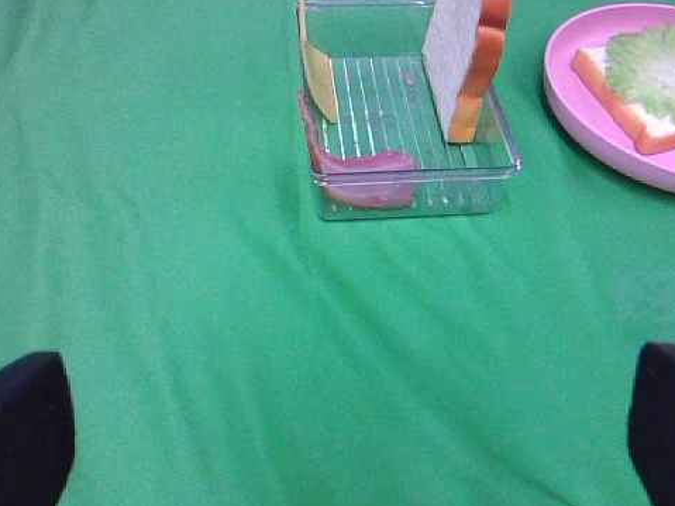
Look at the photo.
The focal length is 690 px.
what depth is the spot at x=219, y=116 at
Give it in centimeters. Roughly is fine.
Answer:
51cm
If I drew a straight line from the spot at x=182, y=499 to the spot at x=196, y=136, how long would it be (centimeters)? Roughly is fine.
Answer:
26cm
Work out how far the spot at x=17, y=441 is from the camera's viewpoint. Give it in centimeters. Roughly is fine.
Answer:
10cm
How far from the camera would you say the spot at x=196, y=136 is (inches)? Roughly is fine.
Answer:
20in
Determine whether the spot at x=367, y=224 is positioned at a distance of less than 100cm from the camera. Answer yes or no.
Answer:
Yes
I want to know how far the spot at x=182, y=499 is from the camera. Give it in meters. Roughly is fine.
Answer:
0.35m
